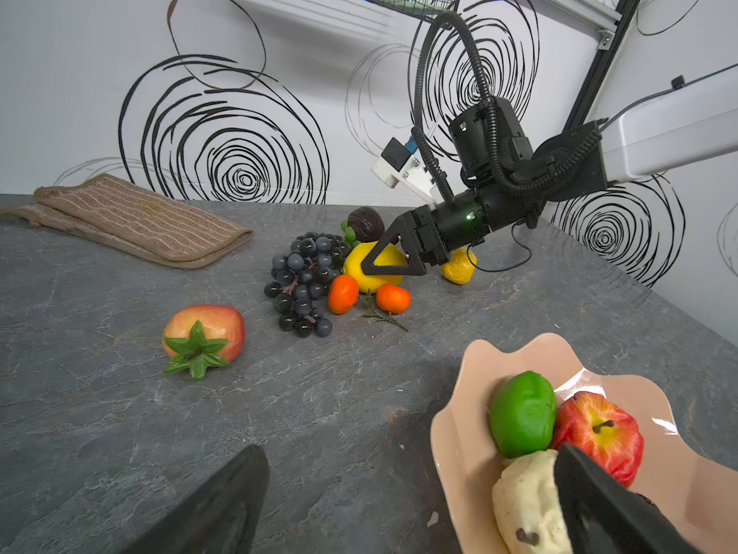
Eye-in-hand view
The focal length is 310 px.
the depth move for the green lime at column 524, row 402 to reach the lemon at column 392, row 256, relative to the camera, is farther
Pushing the lemon to the fruit bowl at column 721, row 508 moves it, in depth from the camera, closer
Seen from the camera, the offset of the apple at column 595, row 425 from the green lime at column 524, row 402 is 5 cm right, 1 cm down and 1 cm back.
Vertical direction in the photo, the lemon to the green lime: down.
Measured against the green lime, the lemon falls to the left in the image.
For the green lime versus the fruit bowl at column 721, row 508 in the camera frame, the vertical direction is up.
Side of the fruit bowl at column 721, row 508 the gripper is on (as seen in the image): left
